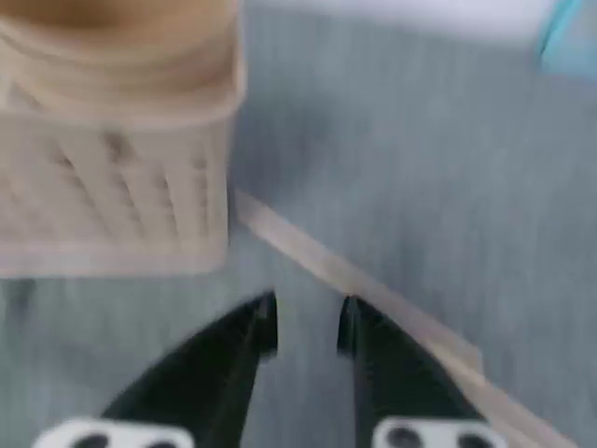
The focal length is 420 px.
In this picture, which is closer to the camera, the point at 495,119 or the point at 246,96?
the point at 246,96

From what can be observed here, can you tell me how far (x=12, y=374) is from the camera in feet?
0.732

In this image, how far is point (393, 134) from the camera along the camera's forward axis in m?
0.327

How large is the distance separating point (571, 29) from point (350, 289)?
34.8 cm

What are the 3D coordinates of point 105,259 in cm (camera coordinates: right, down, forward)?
(-12.0, 2.1, 25.1)

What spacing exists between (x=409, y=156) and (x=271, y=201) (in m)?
0.114

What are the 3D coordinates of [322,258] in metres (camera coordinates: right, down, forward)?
(0.010, 0.022, 0.277)

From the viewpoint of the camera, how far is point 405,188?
0.310m

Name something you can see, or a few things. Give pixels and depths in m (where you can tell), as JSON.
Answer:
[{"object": "chopstick", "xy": [354, 281], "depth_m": 0.275}, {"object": "basket", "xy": [113, 187]}]

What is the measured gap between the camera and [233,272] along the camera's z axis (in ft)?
0.867

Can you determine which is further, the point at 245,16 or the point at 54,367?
the point at 245,16

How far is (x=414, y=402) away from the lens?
8.3 centimetres

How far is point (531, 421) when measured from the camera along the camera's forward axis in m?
0.263

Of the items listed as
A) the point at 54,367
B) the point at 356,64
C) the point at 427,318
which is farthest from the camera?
the point at 356,64

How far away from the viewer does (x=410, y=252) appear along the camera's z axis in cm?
29.0

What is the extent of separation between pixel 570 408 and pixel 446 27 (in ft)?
1.067

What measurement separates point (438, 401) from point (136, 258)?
216 mm

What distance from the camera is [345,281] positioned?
274 mm
